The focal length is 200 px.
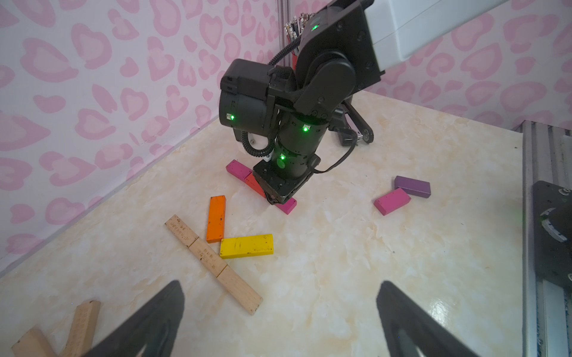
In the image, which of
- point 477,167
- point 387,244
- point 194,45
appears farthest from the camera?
point 194,45

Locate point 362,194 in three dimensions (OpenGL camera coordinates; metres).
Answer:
(0.166, -0.033, -0.403)

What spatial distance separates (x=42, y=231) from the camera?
40.8 cm

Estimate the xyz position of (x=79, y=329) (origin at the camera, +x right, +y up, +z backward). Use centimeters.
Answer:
(-28.6, -20.4, -28.5)

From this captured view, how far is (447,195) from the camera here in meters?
0.39

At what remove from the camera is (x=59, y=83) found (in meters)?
0.35

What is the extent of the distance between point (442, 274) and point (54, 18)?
722 mm

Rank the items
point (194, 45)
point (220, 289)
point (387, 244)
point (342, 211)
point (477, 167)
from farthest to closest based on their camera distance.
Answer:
point (194, 45) → point (477, 167) → point (342, 211) → point (387, 244) → point (220, 289)

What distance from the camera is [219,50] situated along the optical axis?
1.839ft

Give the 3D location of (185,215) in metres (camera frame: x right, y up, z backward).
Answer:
(-0.190, -0.073, -0.405)

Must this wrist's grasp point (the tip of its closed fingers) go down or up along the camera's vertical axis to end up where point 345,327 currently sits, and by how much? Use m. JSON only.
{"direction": "down", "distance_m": 0.145}

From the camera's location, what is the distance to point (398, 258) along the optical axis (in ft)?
1.07

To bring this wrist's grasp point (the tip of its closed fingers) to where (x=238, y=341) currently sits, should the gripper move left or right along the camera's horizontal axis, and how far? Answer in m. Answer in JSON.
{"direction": "left", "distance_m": 0.058}

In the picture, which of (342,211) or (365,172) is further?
(365,172)

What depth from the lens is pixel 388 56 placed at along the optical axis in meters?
0.14

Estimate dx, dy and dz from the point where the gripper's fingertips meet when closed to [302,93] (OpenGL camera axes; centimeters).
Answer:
(1.9, 11.6, -7.0)

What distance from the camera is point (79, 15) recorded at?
1.114 ft

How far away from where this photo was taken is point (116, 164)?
0.47m

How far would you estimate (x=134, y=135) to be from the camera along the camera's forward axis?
0.48 m

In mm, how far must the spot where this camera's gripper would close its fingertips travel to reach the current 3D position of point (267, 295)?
246

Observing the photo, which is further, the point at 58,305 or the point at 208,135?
the point at 208,135

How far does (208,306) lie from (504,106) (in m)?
0.80

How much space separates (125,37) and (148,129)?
181mm

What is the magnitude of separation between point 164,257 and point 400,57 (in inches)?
16.54

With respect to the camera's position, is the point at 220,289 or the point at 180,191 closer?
the point at 220,289

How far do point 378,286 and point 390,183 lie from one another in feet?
0.65

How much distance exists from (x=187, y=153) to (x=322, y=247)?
0.40 m
